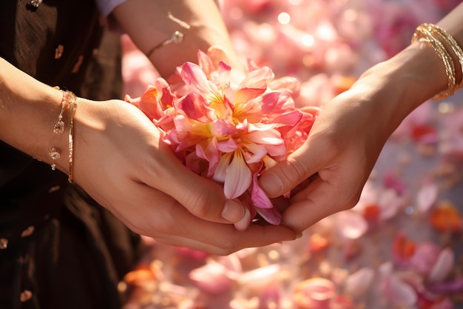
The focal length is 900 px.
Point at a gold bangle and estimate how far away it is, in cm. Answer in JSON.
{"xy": [71, 138], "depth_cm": 56.9}
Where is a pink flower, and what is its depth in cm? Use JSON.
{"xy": [229, 124], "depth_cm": 53.7}
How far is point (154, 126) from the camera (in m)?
0.571
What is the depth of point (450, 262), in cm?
76.0
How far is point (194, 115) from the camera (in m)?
0.544
